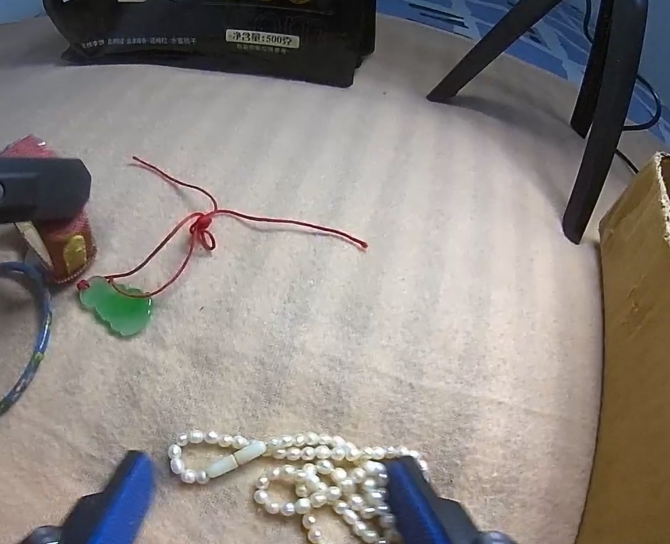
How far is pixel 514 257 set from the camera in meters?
0.166

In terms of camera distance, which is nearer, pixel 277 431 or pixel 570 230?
pixel 277 431

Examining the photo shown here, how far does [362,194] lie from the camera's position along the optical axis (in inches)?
6.79

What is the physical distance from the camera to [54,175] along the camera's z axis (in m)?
0.093

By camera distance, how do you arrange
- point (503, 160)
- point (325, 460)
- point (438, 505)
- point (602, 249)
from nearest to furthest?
point (438, 505) → point (325, 460) → point (602, 249) → point (503, 160)

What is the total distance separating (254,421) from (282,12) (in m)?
0.220

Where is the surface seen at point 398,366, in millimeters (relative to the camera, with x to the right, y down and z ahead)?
(21, 30, 128)

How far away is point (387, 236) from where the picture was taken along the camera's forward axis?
16.0 centimetres

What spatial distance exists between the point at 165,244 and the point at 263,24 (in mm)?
157

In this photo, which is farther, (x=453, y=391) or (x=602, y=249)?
(x=602, y=249)

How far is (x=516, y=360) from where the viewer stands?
137 mm

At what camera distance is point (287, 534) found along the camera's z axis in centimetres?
9.4

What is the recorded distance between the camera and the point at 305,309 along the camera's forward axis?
136 millimetres

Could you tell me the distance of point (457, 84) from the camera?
23.2 cm

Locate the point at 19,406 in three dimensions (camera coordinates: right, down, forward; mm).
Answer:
(-107, 42, 101)

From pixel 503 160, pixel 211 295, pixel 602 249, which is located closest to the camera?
pixel 211 295

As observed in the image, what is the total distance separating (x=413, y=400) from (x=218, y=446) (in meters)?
0.062

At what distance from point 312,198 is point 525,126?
6.82 inches

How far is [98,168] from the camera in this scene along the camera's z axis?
0.553ft

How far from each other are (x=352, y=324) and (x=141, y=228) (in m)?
0.091

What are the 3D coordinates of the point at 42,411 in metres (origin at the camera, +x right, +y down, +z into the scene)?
(-0.096, 0.043, 0.101)

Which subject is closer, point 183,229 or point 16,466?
point 16,466

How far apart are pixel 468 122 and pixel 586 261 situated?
106 mm
